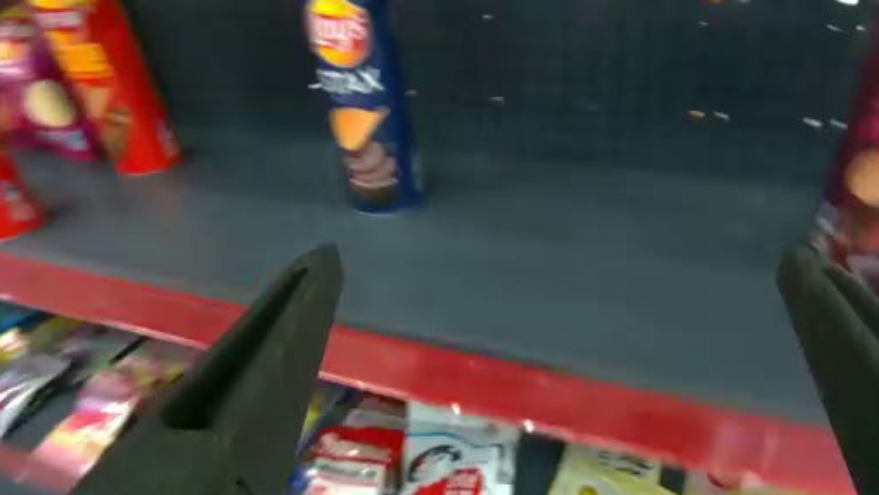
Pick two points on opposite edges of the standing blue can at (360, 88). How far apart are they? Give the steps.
Physical span ≈ 6.0 cm
Opposite edges: (327, 94), (402, 82)
Span in the image = sqrt((402 - 327)^2 + (94 - 82)^2) = 76 px
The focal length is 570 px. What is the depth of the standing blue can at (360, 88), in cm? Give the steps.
Distance from the camera = focal length * physical span / span in the image = 570 * 6.0 / 76 = 45.0 cm
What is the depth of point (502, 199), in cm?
53.6
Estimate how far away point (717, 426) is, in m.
0.330
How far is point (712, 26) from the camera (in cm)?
50.6
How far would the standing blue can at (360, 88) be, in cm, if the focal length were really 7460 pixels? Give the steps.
Distance from the camera = focal length * physical span / span in the image = 7460 * 6.0 / 76 = 588.9 cm
